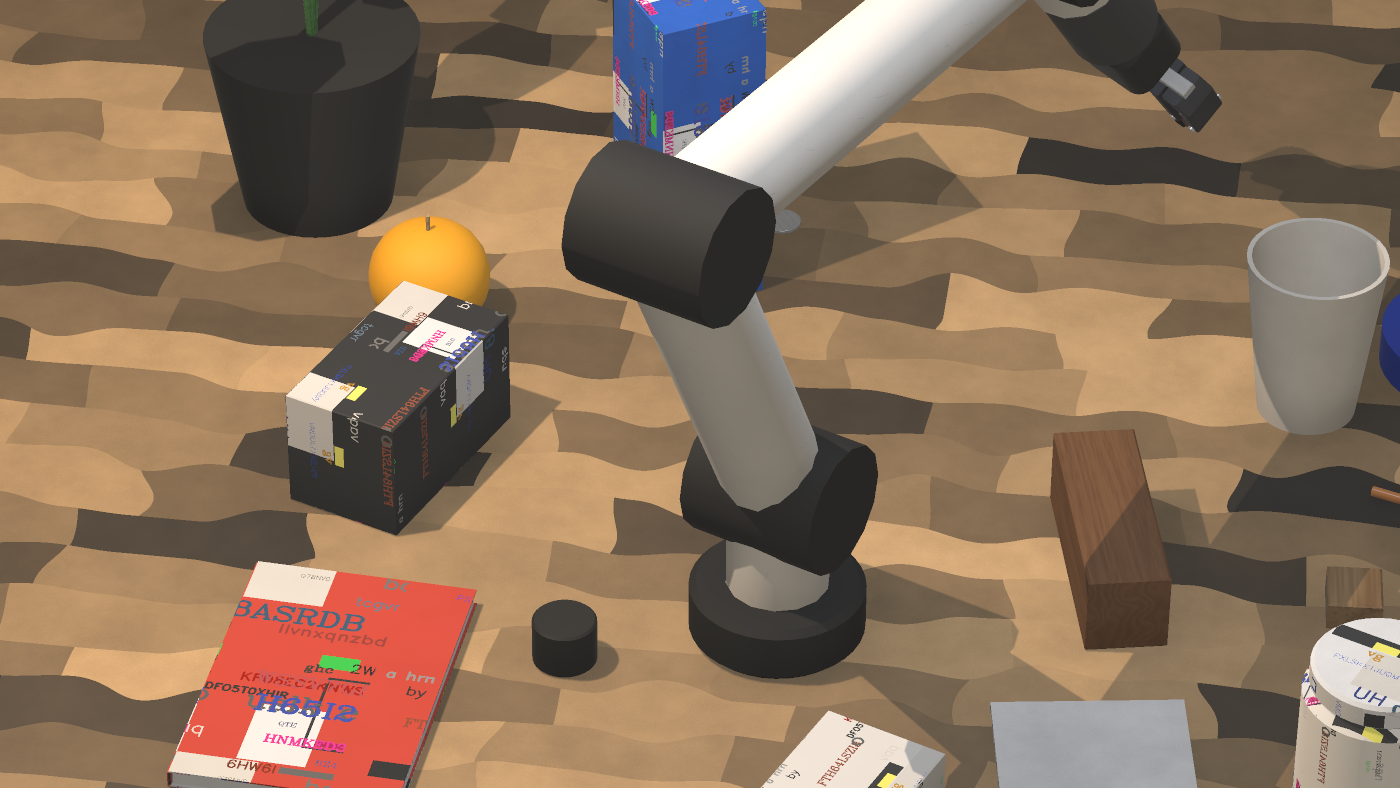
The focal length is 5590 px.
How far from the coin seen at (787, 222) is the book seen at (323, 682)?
Estimated: 1.7 ft.

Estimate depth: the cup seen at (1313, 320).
10.7 ft or so.

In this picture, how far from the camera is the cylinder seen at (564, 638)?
I'd estimate 10.2 ft.

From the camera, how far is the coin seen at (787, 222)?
11.4 ft.

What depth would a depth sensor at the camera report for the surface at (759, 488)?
I'd say 10.0 ft.

